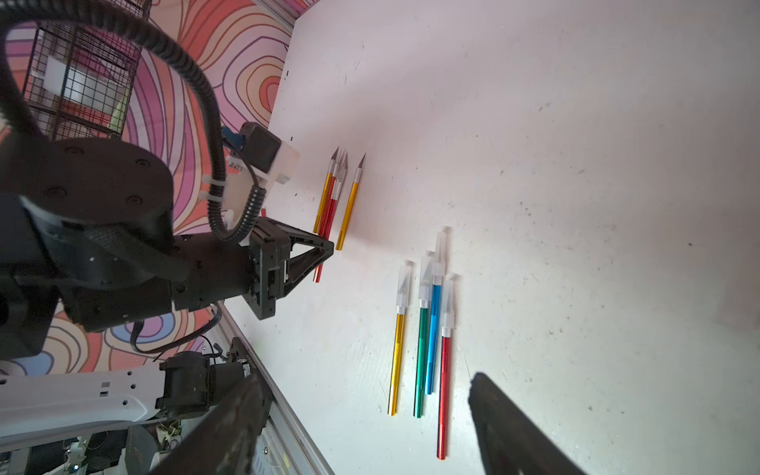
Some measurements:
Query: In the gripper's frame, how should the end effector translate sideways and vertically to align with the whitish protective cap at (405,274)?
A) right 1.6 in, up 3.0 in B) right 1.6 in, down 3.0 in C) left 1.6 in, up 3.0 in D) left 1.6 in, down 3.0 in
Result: B)
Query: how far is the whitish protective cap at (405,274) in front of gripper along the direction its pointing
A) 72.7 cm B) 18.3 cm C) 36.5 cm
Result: B)
